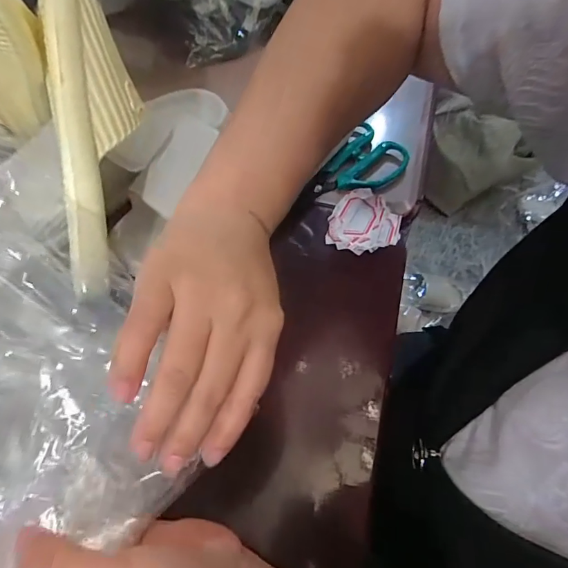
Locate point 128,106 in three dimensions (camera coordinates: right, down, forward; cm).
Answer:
(-10.8, -12.3, 31.2)

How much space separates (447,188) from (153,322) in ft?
4.113

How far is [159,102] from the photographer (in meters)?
0.479

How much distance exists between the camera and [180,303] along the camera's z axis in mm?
199

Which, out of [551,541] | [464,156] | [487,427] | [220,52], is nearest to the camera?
[551,541]

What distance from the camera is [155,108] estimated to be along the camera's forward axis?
0.474m

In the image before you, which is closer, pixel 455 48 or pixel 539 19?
pixel 539 19

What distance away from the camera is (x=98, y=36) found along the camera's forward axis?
11.55 inches

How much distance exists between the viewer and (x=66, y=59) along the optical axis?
0.272 meters

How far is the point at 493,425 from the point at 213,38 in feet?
1.672

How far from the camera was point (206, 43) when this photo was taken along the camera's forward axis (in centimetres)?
53.7

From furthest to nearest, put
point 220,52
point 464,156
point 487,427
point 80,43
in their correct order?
point 464,156 > point 220,52 > point 80,43 > point 487,427

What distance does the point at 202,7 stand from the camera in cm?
50.6

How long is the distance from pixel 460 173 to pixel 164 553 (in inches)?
50.48

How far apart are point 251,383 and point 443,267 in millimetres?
1134

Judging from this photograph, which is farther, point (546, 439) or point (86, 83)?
point (86, 83)

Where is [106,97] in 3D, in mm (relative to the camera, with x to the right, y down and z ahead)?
(-117, -123, 298)

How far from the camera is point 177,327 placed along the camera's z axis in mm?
198

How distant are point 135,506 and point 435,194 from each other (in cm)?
124.6

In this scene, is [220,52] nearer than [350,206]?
No

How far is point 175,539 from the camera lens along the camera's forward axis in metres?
0.219

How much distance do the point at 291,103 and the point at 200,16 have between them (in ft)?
1.059

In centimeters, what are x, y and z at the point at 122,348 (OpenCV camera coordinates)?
(-6.7, 2.7, 18.6)
